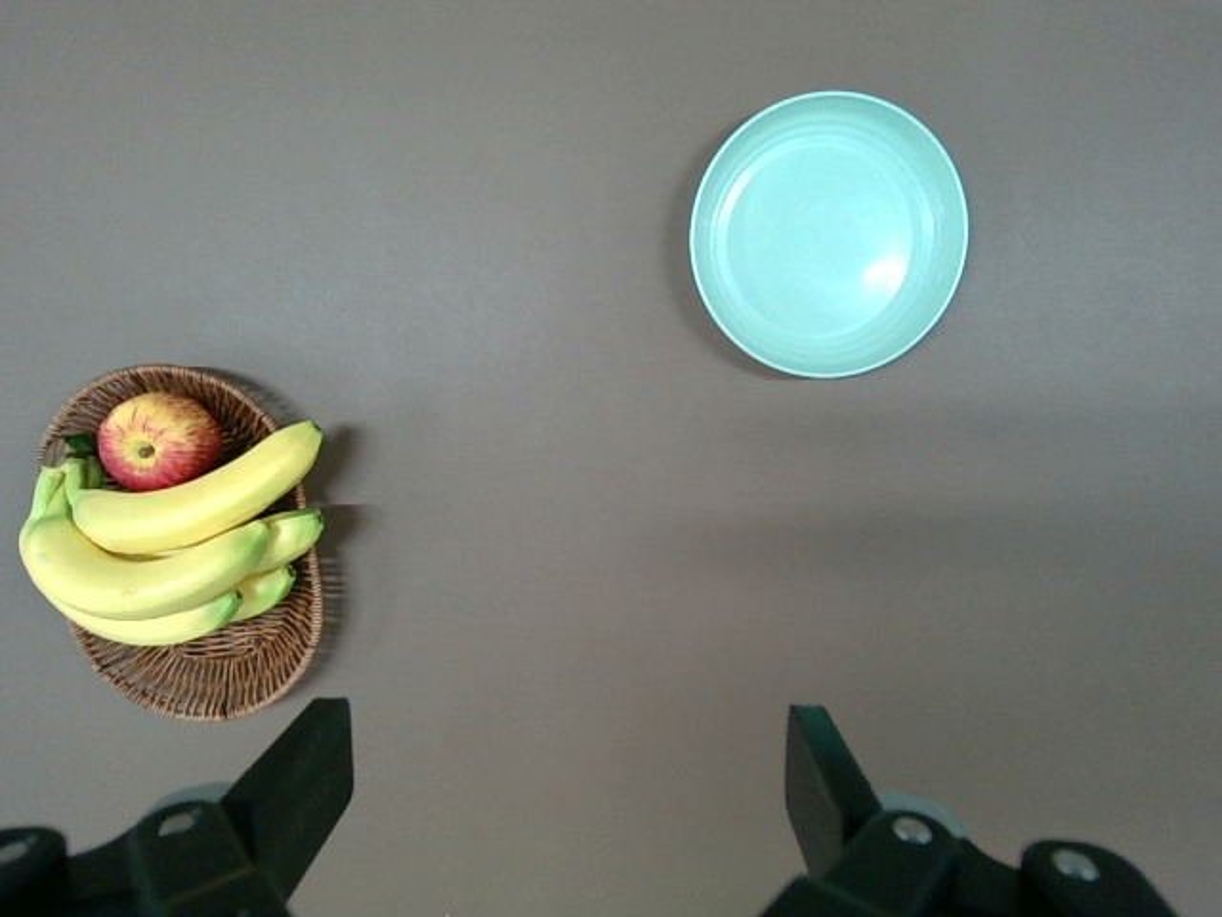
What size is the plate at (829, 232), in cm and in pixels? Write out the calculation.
True size ≈ 19.8 cm
Edge pixels: (829, 92), (829, 377)
Size in pixels = 377 − 92 = 285 px
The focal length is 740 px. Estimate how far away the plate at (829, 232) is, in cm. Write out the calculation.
Depth = focal length × true size / size in pixels = 740 × 19.8 / 285 = 51.4 cm
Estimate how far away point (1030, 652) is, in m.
0.592
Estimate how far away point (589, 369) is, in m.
0.566
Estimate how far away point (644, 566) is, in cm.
58.7
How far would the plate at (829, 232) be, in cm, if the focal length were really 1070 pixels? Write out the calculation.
Depth = focal length × true size / size in pixels = 1070 × 19.8 / 285 = 74.3 cm
